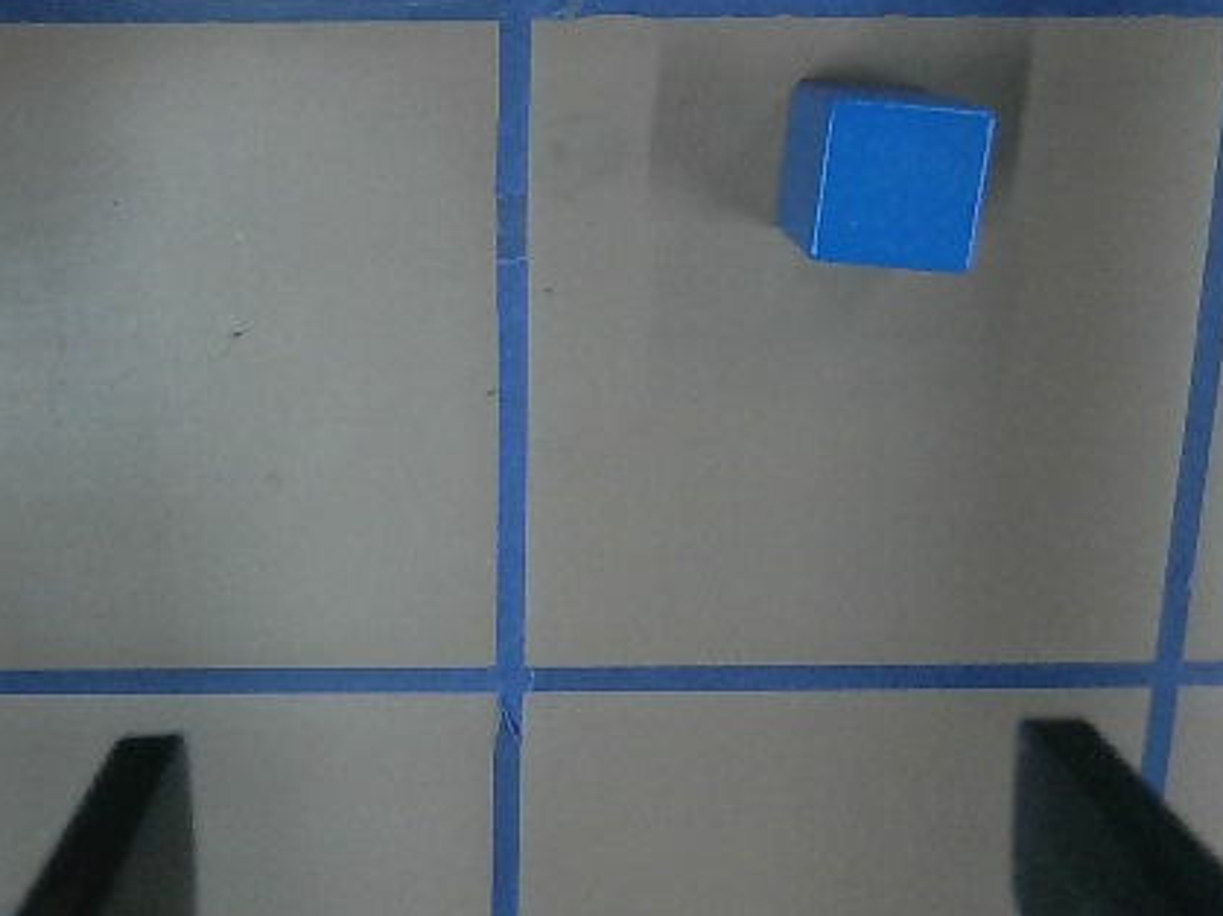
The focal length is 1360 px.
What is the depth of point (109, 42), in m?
0.439
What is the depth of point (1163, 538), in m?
0.480
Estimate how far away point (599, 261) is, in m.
0.456
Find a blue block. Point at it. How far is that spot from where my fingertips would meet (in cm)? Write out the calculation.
Where the fingertips would meet: pixel (593, 757), depth ≈ 16.0 cm
Blue block: pixel (885, 164), depth ≈ 39.9 cm
Forward = object depth - fingertip depth = 39.9 - 16.0 = 23.9 cm
Right of the fingertips ≈ 10.4 cm
Down from the fingertips ≈ -8.8 cm
Distance = √(forward² + right² + down²) = √(23.9² + 10.4² + (-8.8)²) = 27.5 cm
